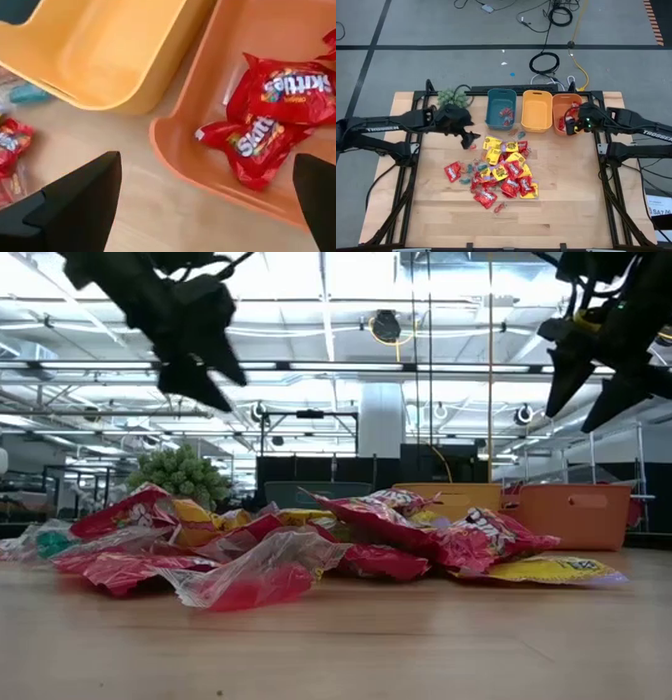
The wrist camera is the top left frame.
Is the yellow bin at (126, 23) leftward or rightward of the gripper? left
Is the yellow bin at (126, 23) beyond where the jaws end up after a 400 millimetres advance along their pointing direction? no
